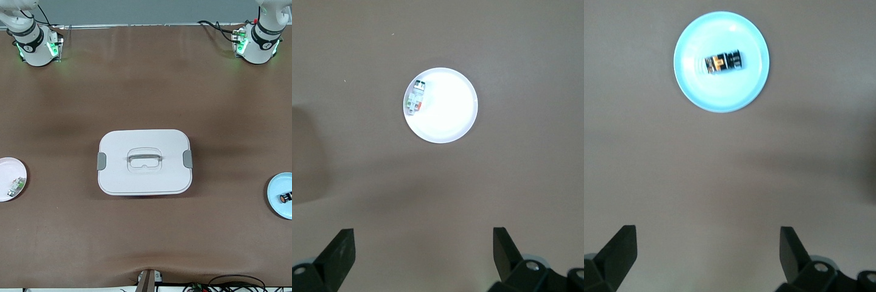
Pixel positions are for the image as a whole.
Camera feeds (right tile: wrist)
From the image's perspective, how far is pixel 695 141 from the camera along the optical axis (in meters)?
0.531

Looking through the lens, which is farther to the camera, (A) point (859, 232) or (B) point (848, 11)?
(A) point (859, 232)

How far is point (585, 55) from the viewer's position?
0.495 meters

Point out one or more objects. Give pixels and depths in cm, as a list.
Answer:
- orange switch (723, 61): 45.5 cm
- blue plate (753, 88): 49.0 cm

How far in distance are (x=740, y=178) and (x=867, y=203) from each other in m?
0.291

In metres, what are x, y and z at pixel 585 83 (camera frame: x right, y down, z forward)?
(-0.308, -0.134, 0.509)

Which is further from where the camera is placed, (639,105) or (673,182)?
(673,182)

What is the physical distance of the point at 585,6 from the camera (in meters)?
0.472

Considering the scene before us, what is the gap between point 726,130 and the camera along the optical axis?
52.3cm

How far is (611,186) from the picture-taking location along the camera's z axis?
0.566 metres

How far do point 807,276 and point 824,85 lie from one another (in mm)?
458

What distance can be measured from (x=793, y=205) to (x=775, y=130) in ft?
0.596

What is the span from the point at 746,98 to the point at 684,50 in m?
0.153

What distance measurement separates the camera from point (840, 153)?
524mm

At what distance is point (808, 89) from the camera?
49.5 centimetres

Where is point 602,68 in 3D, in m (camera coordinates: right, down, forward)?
(-0.266, -0.162, 0.500)

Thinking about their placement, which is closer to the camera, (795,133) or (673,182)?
(795,133)

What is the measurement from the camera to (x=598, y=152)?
0.547 metres
